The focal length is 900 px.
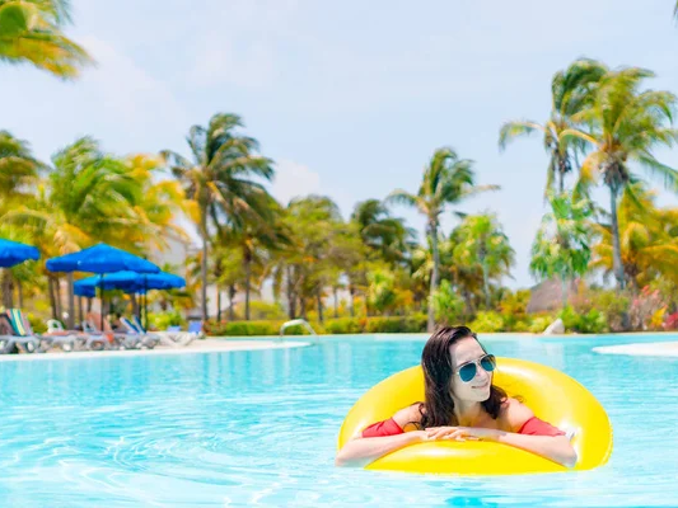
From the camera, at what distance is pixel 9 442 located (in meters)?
6.04

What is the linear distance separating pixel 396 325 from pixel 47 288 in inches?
576

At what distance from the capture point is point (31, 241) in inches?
1000

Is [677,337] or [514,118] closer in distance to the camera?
[677,337]

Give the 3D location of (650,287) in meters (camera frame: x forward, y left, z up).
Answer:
(34.58, -11.99, -1.30)

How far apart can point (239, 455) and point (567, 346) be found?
55.4 ft

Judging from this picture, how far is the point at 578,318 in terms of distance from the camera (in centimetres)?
2813

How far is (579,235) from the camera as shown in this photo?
3016 cm

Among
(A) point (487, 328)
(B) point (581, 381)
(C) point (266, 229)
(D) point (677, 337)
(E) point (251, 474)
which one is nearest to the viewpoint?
(E) point (251, 474)

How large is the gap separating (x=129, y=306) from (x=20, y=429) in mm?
31244

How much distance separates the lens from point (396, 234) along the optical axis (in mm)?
45770

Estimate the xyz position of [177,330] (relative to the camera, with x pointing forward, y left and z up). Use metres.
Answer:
(25.17, 4.54, -2.16)

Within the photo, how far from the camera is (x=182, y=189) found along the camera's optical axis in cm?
3524

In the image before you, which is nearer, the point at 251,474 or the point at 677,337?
the point at 251,474

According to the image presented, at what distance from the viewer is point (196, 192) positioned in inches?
1425

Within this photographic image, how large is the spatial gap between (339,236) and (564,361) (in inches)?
1077

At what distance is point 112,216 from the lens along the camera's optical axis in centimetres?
2718

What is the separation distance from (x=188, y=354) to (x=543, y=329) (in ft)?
48.0

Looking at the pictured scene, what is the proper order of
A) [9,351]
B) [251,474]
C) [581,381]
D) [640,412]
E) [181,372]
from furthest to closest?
[9,351] > [181,372] > [581,381] > [640,412] > [251,474]

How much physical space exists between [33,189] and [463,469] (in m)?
30.8

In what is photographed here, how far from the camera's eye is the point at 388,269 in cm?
4383

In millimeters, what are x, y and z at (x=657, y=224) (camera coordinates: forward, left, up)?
(37304, -13203, 1241)
